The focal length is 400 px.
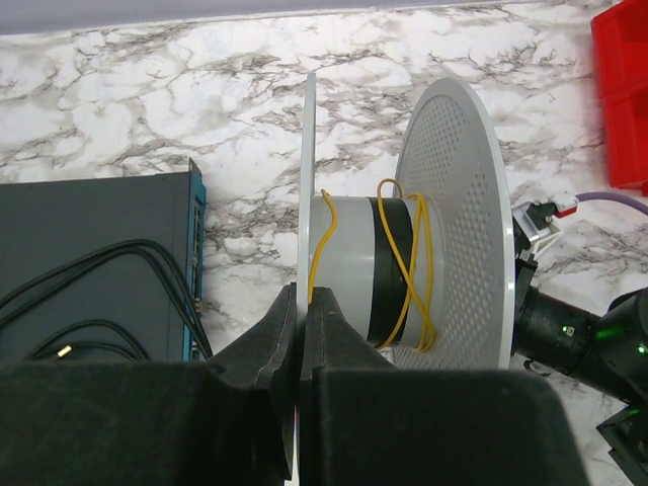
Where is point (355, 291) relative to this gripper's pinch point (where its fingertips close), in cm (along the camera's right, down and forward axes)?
(1.9, 0.0, 2.7)

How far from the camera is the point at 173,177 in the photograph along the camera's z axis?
0.449 m

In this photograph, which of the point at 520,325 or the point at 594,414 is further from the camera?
the point at 594,414

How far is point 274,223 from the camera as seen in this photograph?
478 millimetres

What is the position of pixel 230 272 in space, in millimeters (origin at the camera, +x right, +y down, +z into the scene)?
(-112, 29, 463)

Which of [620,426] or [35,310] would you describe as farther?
[35,310]

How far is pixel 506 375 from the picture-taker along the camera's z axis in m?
0.036

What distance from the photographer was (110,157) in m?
0.507

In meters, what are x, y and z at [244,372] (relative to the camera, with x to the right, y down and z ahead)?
(-0.015, 0.023, 0.073)

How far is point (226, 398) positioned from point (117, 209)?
1.517ft

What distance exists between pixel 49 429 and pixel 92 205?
0.478 metres

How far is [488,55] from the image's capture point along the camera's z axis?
539mm

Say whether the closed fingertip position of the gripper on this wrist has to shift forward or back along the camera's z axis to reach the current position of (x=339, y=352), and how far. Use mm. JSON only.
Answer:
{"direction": "back", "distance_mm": 65}

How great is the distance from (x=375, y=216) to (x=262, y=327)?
100 millimetres

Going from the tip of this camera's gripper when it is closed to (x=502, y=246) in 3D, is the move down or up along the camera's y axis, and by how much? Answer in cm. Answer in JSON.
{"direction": "up", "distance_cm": 1.9}

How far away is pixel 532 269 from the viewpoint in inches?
12.51

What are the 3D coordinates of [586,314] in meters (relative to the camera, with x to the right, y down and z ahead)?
(0.209, 0.054, 0.316)

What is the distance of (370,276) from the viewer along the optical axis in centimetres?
17.7

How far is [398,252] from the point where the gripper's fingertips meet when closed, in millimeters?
48

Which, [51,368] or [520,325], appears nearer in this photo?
[51,368]

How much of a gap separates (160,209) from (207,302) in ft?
0.383

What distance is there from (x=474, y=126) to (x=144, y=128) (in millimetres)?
488

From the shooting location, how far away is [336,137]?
50.8 centimetres

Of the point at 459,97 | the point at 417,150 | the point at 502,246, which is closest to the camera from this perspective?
the point at 502,246

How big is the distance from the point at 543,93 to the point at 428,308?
479mm

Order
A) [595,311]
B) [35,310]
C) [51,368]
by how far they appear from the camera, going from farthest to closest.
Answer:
[595,311], [35,310], [51,368]

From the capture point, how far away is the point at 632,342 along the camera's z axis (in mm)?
249
